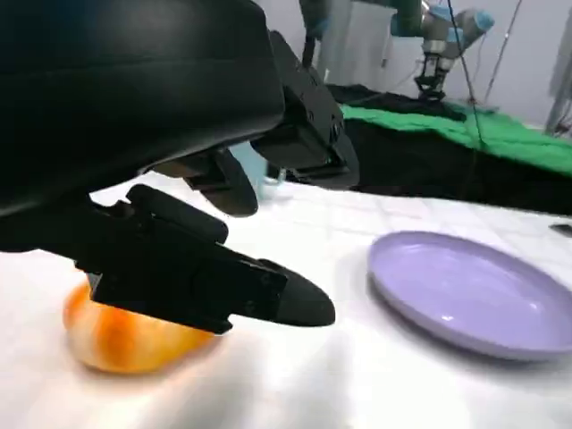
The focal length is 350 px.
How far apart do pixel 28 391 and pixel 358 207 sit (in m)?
0.45

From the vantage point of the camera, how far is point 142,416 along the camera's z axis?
0.20 metres

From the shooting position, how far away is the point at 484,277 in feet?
1.27

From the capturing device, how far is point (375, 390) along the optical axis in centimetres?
23.5

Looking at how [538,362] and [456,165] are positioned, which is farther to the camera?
[456,165]

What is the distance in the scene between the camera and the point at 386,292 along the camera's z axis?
0.30 m

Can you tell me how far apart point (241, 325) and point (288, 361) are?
0.05 meters

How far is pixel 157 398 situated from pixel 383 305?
0.20 m

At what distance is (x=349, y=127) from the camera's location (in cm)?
82.7

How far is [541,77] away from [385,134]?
170.7 cm

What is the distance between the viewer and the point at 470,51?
1.95 metres

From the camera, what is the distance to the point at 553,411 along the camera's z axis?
23.9 cm

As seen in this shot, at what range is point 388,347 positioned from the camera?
0.27m

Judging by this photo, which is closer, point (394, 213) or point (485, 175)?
point (394, 213)

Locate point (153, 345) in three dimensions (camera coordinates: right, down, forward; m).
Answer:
(-0.084, 0.080, 0.214)

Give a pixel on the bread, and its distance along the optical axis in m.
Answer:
[126, 338], 0.209 m

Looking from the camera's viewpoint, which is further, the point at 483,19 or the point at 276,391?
the point at 483,19

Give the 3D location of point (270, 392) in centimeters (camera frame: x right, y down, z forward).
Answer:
(-1.3, 11.2, 22.1)
